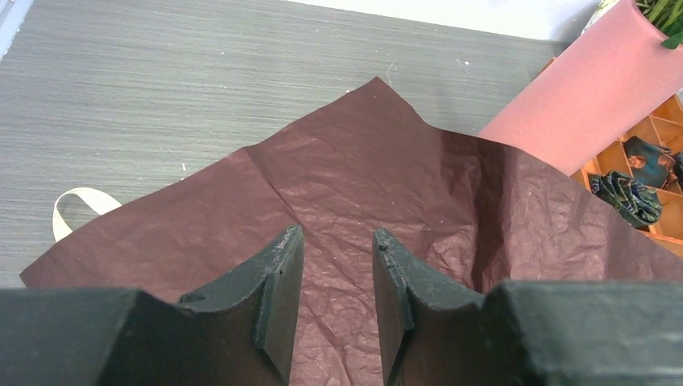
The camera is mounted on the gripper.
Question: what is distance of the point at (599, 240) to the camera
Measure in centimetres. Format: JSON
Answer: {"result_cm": 36.7}

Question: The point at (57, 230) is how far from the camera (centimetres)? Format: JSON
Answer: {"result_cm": 36.2}

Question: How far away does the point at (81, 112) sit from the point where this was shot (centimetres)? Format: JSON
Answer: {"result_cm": 43.7}

